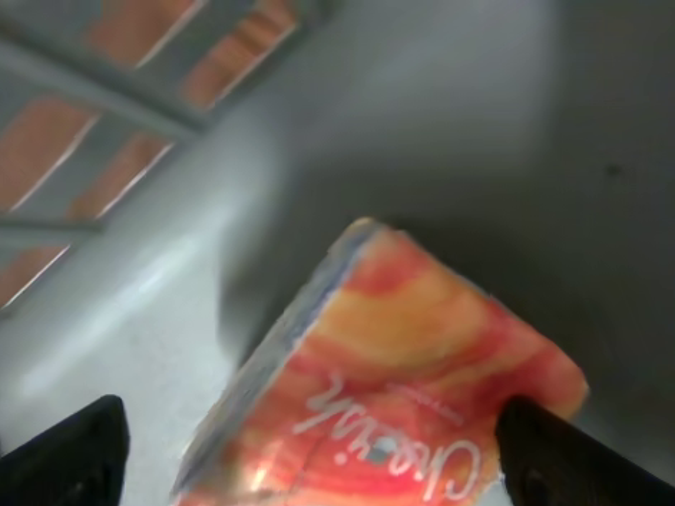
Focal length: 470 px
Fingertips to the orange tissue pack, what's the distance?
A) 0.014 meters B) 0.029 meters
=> A
